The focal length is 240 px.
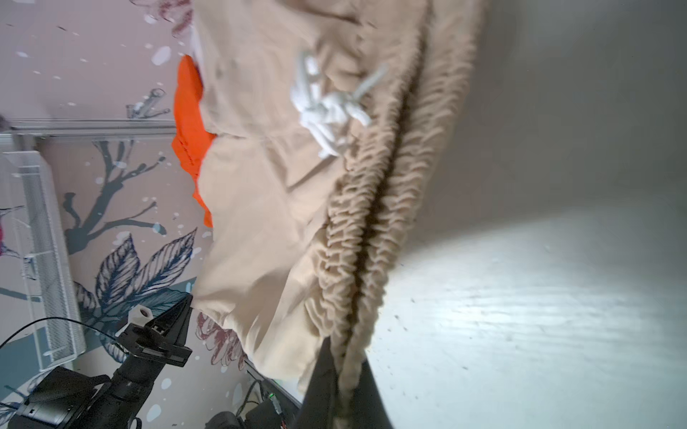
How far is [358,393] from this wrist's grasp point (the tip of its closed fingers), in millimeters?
29

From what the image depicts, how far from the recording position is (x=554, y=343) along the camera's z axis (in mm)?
111

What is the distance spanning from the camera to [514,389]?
12.9cm

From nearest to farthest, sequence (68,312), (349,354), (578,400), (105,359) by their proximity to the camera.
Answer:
(349,354)
(578,400)
(68,312)
(105,359)

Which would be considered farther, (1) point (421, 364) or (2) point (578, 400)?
(1) point (421, 364)

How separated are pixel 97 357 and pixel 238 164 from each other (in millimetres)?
651

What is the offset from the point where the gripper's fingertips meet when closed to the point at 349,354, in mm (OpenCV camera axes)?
(3, -7, -17)

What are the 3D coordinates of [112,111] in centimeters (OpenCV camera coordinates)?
(-64.9, -26.3, 67.9)

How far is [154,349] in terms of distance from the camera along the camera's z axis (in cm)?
39.8

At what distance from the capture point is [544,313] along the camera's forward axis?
0.367ft

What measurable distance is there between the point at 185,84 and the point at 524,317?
2.093ft

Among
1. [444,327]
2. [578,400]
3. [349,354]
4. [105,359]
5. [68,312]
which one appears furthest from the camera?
[105,359]

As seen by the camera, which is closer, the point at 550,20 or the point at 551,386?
the point at 550,20

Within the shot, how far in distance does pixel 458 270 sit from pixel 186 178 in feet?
2.93

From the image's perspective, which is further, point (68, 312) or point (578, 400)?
point (68, 312)

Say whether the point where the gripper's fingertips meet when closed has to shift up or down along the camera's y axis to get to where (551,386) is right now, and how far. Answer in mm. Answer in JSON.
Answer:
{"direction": "down", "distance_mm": 28}

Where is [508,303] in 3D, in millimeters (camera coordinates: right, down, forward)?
(85, 44, 123)

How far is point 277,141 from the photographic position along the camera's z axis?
0.859ft

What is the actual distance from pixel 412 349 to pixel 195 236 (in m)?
0.79

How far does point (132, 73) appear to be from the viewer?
0.59 m

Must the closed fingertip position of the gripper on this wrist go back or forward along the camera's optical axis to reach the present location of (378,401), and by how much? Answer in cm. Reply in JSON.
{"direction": "back", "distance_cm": 3.1}

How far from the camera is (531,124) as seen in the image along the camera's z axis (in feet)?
0.33

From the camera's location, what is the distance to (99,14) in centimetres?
46.1

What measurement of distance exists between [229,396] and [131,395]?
16.88 inches

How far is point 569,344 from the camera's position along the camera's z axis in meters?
0.11

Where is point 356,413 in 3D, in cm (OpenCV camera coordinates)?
(0.4, 4.8, 6.1)

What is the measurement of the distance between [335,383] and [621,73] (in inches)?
5.19
